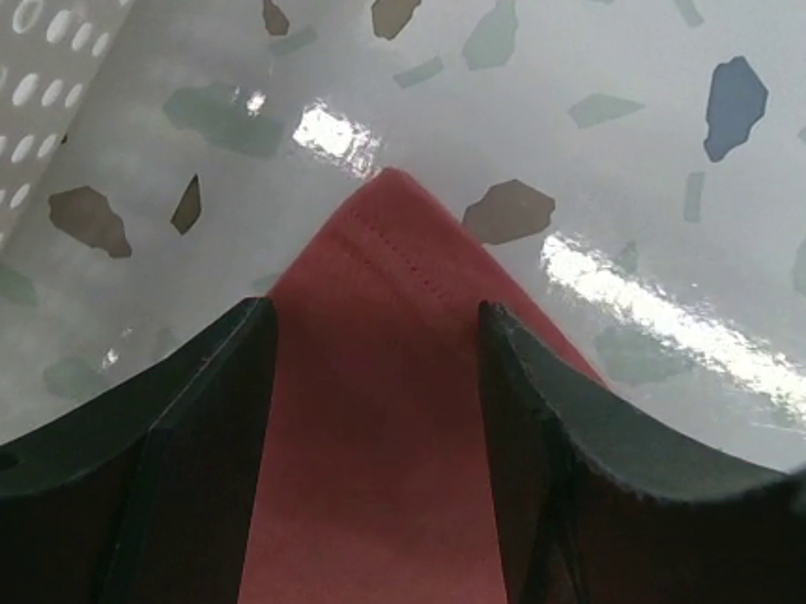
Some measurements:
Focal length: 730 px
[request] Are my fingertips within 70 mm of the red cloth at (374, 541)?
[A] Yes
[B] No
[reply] [A] Yes
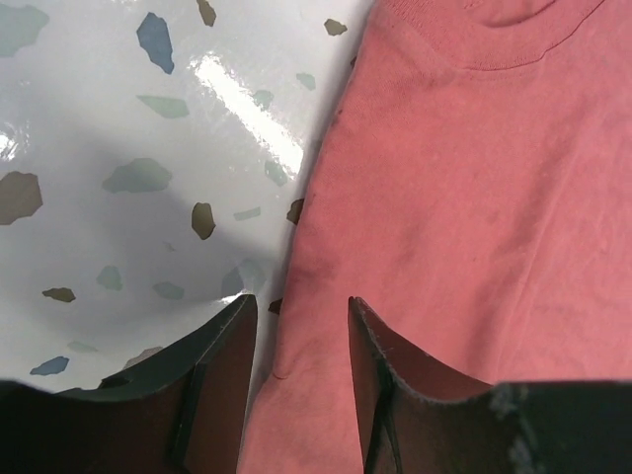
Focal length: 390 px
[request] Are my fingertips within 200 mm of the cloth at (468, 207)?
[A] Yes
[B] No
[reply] [A] Yes
